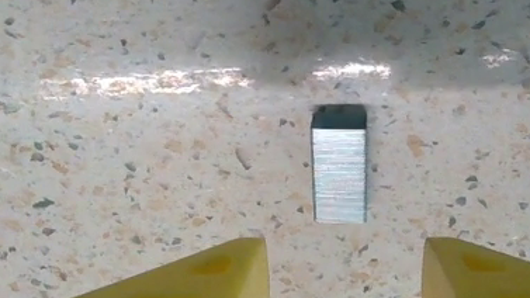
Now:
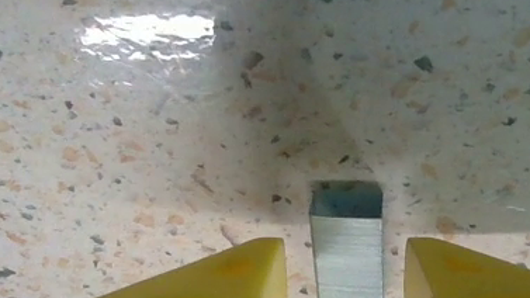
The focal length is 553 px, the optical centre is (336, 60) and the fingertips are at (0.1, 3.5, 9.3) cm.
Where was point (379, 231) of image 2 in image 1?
[363, 149]
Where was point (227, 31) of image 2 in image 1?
out of view
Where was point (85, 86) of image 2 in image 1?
[138, 26]
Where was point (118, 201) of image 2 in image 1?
[153, 129]
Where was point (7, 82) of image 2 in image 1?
[76, 23]
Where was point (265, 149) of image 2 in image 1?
[276, 78]
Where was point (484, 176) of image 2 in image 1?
[443, 98]
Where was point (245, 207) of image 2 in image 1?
[257, 131]
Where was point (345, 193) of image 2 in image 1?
[337, 115]
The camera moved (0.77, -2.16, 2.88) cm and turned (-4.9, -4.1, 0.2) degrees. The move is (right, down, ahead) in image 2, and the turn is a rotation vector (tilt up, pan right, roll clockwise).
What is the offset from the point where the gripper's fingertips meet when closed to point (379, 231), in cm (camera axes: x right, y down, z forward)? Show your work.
In image 1: (363, 149)
Lens distortion: small
Without the rotation = (363, 149) rotated by (4.9, 4.1, -0.2) degrees = (403, 101)
Shift in y = 101 - 231 = -130 px
Pixels from centre = 101 - 60 = 41 px
Depth = (focal length · move down - pixels from centre · move ahead) / shift = (553 · (-2.16) - 41 · 2.88) / (-130) = (-1194.48 - 118.08) / (-130) = -1312.56 / (-130) = 10.1 cm
Right of the camera = (x - centre x) · depth / focal length = (379 - 336) · 10.1 / 553 = 0.8 cm
Down from the camera = (y - centre y) · depth / focal length = (231 - 60) · 10.1 / 553 = 3.1 cm
Offset = (right, down, depth) - fingertips = (0.8, 3.1, 10.1) - (0.1, 3.5, 9.3) = (0.7, -0.4, 0.8) cm
Between the fingers? maybe
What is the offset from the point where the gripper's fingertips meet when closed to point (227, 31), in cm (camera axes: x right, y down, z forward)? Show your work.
In image 1: out of view, so can't triangulate
Depth by eye ≈ 8.3 cm
Right of the camera = (x - centre x) · depth / focal length = (227 - 336) · 8.3 / 553 = -1.6 cm
Down from the camera = (y - centre y) · depth / focal length = (31 - 60) · 8.3 / 553 = -0.4 cm
Offset = (right, down, depth) - fingertips = (-1.6, -0.4, 8.3) - (0.1, 3.5, 9.3) = (-1.7, -3.9, -1.0) cm
Between the fingers? no
